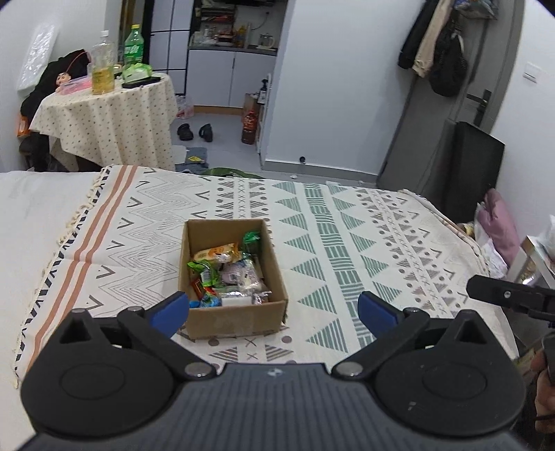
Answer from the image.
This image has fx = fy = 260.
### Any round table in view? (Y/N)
Y

